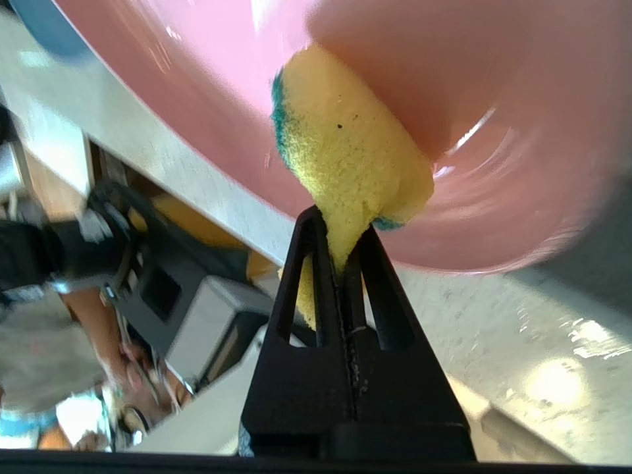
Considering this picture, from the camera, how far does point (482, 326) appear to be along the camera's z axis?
0.919 ft

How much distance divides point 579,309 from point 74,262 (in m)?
0.468

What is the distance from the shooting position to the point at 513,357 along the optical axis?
10.85 inches

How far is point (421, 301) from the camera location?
0.299 m

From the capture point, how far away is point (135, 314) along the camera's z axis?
0.540m

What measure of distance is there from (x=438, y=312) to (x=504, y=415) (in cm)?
8.3

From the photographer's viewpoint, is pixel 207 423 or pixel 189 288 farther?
pixel 189 288

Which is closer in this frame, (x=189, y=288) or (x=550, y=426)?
(x=550, y=426)

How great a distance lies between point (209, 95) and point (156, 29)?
0.036 metres

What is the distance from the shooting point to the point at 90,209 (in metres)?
0.511

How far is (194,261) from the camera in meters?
0.479

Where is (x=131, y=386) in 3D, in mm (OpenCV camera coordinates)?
(-526, 428, 1183)

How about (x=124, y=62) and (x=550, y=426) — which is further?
(x=550, y=426)

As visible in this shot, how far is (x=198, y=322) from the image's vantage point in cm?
48.5

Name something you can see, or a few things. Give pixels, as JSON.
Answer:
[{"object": "plate", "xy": [495, 131]}, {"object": "sponge", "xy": [347, 151]}]

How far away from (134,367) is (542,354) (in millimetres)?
1175

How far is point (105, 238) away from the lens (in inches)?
19.23

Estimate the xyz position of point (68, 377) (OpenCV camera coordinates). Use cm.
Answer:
(-68.6, 38.9, 113.4)
